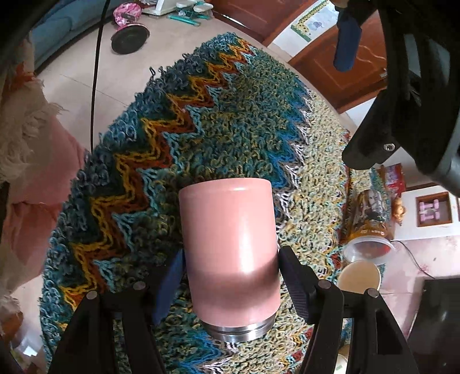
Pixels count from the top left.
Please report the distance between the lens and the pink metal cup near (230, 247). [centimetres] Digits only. 9.3
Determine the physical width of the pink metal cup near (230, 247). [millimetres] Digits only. 57
